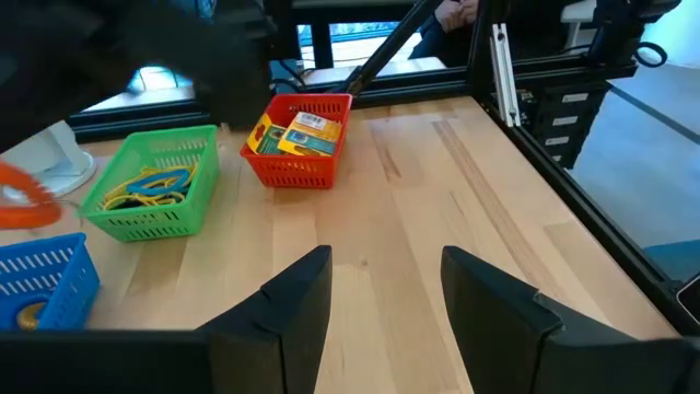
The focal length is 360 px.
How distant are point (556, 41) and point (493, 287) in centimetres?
143.7

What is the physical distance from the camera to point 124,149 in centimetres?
43.0

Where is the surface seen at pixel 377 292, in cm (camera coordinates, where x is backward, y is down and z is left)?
(-32.5, 8.5, -2.3)

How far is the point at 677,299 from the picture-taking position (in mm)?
291

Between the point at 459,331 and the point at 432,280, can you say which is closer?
the point at 459,331

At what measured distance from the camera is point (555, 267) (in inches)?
13.16

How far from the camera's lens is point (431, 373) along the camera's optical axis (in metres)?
0.270

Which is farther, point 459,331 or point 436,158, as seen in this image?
point 436,158

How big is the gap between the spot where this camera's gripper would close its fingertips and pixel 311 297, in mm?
40

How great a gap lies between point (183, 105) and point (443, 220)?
0.461m

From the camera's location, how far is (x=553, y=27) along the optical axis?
118.7 cm

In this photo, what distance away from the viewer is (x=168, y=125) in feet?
1.807

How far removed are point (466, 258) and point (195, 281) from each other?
1.039 ft

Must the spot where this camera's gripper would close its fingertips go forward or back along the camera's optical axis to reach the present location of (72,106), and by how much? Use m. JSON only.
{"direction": "forward", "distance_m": 0.045}

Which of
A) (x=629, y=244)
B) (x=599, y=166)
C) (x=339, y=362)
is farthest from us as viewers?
(x=599, y=166)

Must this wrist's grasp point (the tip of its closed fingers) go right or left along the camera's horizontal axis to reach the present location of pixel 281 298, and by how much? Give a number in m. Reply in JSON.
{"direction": "left", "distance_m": 0.024}

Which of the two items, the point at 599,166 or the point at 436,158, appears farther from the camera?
the point at 599,166

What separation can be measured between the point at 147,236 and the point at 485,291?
0.393 metres

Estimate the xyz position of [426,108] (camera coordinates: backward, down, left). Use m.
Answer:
(-0.571, -0.148, -0.117)

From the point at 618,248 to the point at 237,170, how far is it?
0.443 m

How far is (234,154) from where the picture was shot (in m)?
0.501

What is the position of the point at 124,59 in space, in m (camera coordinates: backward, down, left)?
(-0.148, -0.059, 0.097)

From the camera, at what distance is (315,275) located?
8.2 cm

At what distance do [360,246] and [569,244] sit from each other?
0.211 m

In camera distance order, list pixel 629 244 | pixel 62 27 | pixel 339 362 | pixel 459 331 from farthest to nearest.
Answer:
pixel 629 244, pixel 339 362, pixel 62 27, pixel 459 331

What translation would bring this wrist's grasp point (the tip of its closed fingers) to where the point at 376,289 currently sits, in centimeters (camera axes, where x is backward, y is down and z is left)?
(-21.9, 6.3, -1.2)

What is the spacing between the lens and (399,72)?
64.8 cm
